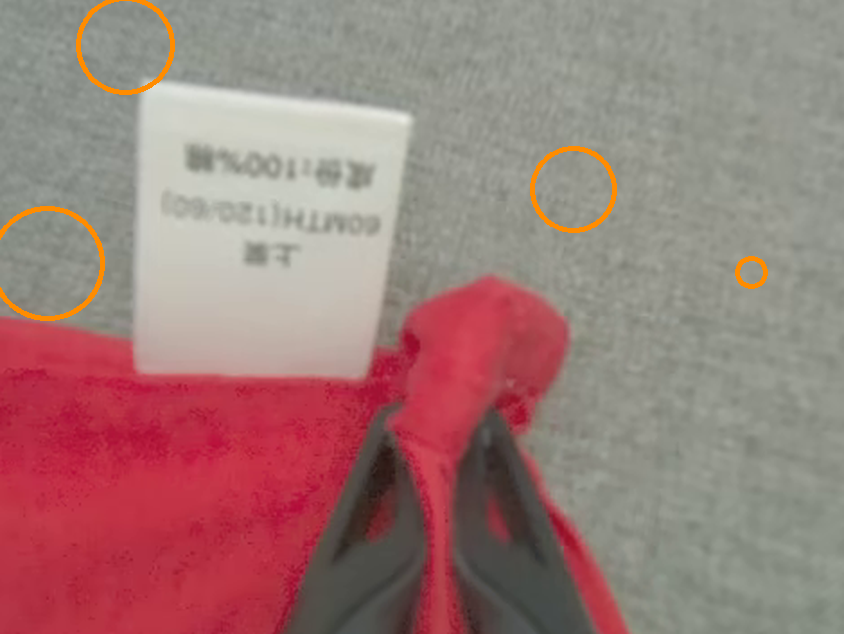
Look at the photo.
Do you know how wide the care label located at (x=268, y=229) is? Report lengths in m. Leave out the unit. 0.025
